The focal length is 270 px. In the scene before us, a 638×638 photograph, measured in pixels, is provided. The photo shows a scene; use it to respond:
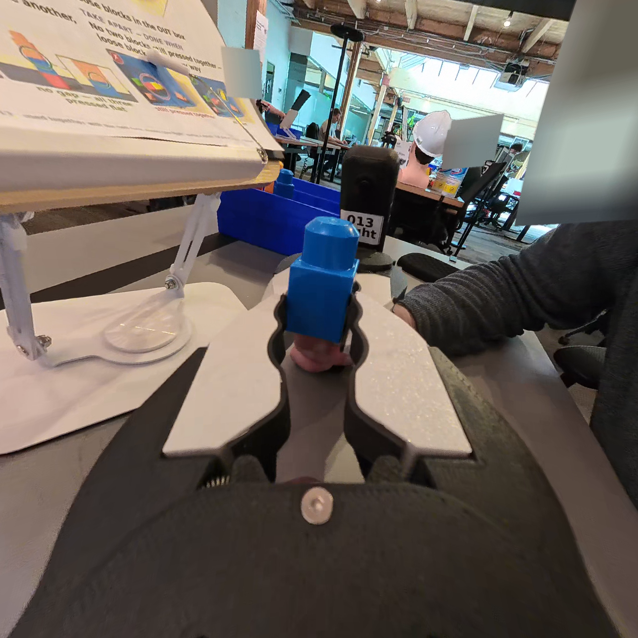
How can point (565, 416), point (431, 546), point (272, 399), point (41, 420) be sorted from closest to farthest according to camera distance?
point (431, 546)
point (272, 399)
point (41, 420)
point (565, 416)

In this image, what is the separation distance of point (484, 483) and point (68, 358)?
295 millimetres

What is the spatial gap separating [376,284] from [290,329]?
82mm

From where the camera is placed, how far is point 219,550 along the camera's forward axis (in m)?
0.04

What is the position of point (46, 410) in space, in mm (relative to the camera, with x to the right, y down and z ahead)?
(-195, 65, 192)

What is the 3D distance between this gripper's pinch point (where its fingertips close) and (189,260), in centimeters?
21.6

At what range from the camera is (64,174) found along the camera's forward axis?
122 mm

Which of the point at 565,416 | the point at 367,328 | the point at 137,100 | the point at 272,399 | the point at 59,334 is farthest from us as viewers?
the point at 565,416

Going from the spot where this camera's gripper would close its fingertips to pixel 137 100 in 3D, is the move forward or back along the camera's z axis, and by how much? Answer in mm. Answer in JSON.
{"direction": "forward", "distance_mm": 23}

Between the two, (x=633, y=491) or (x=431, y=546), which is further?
(x=633, y=491)

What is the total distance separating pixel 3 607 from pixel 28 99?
8.99 inches

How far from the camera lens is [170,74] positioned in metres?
0.20

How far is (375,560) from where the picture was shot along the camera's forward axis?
43 mm

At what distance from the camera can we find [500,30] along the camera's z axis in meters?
4.98

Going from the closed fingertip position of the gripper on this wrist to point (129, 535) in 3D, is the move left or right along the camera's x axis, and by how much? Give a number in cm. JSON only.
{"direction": "left", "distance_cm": 3.4}

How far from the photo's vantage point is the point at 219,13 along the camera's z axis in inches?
175.24

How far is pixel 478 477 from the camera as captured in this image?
0.06 metres

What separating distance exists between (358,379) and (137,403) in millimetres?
209

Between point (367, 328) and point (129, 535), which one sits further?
point (367, 328)

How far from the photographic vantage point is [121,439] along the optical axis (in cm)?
6.4

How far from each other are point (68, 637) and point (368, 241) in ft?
0.85

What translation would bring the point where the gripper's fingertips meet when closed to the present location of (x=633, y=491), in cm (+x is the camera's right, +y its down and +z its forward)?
(29.0, 17.0, 10.4)

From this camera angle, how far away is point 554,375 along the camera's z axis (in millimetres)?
387

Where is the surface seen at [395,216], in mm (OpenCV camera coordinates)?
(587, -789, 2060)

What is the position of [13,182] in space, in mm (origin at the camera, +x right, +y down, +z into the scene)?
(-125, -56, 109)

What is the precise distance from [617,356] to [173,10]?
0.53 metres

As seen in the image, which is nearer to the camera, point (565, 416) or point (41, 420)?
point (41, 420)
